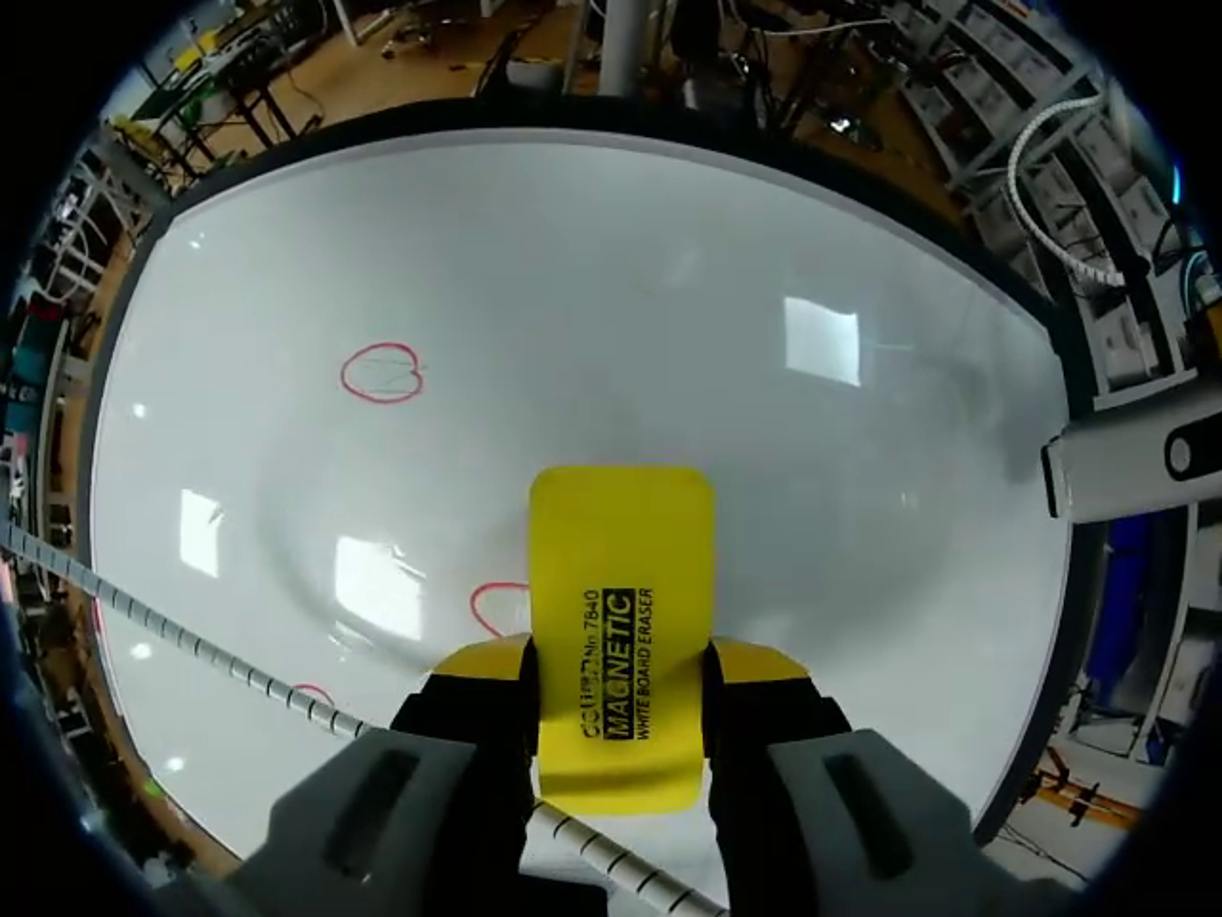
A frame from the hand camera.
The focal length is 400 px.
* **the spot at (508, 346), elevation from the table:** 0.0 centimeters
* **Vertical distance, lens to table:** 14.6 centimeters
